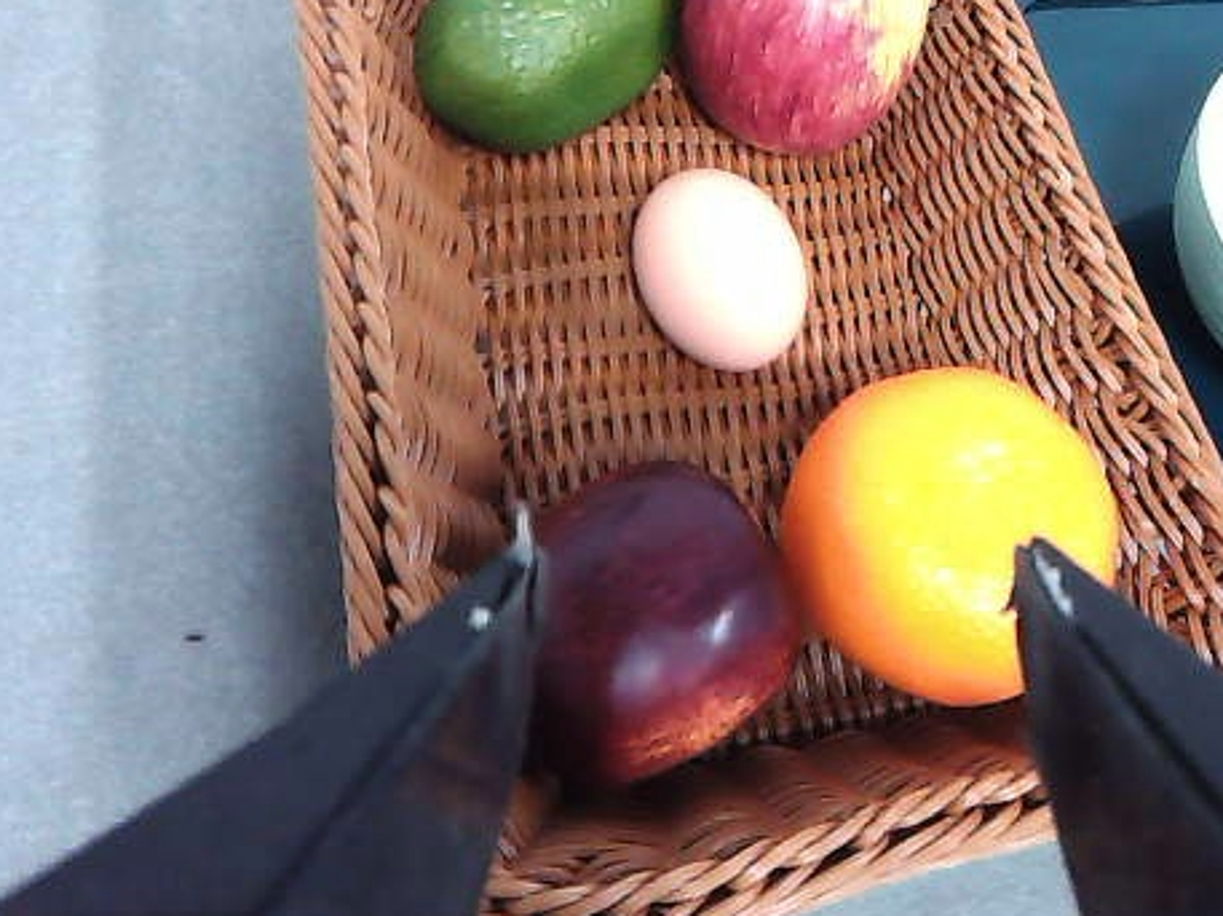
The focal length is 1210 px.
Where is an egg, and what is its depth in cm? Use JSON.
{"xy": [718, 261], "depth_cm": 31.2}
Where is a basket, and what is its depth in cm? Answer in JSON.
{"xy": [504, 370], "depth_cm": 32.3}
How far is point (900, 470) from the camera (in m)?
0.269
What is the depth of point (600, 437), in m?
0.319
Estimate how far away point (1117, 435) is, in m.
0.307
